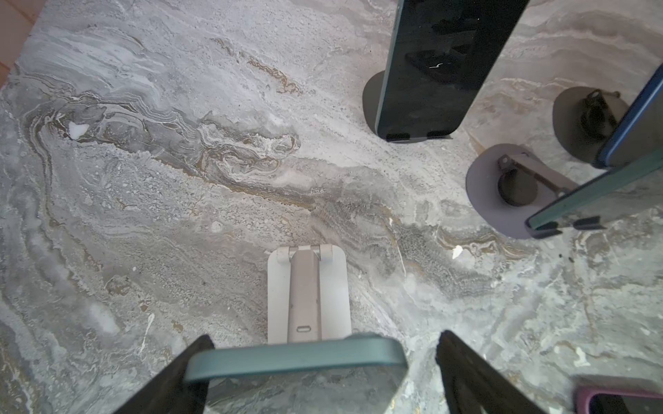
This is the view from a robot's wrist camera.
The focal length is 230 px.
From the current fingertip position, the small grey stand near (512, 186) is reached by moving 17.5 centimetres right, 1.3 centimetres up and 13.8 centimetres forward.
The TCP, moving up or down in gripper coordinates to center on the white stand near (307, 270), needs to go 2.3 centimetres down.
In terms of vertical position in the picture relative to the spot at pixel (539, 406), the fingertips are further up.
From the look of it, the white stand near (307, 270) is 16.9 centimetres from the camera.
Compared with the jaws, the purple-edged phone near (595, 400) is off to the right.
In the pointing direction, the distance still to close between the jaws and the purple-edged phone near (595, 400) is 3.2 centimetres.
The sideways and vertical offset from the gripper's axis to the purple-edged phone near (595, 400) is 20.3 centimetres right and 10.5 centimetres down.
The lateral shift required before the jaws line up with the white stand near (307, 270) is 1.1 centimetres left.
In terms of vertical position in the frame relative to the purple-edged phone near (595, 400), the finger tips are further up.
